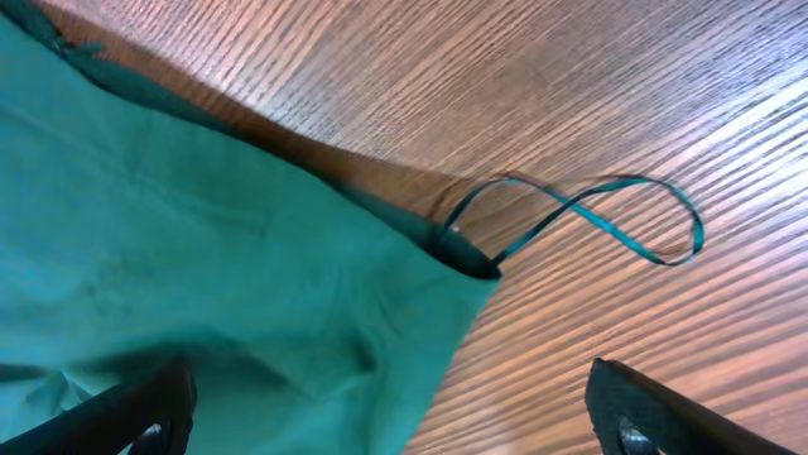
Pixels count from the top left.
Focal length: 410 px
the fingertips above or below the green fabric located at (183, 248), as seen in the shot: below
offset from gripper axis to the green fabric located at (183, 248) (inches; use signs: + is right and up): (-4.4, -1.0)
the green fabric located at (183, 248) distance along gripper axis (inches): 4.4
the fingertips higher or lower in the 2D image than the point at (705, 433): higher
